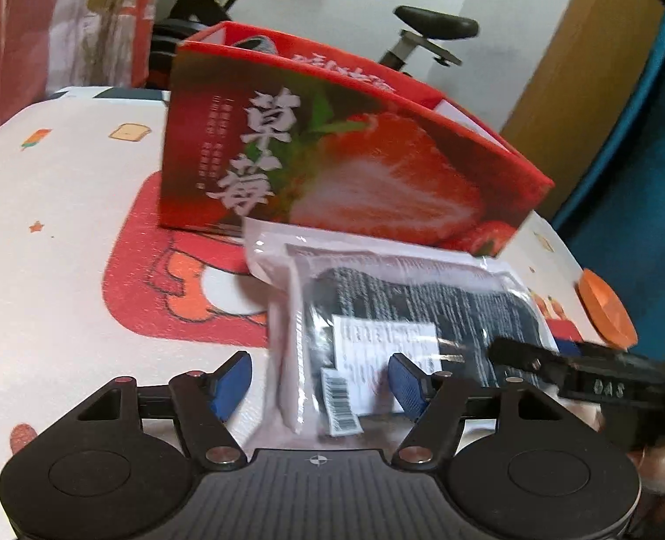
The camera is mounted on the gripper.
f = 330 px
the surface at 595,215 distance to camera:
54.3 cm
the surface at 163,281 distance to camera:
17.9 cm
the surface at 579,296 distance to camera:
42.5 cm
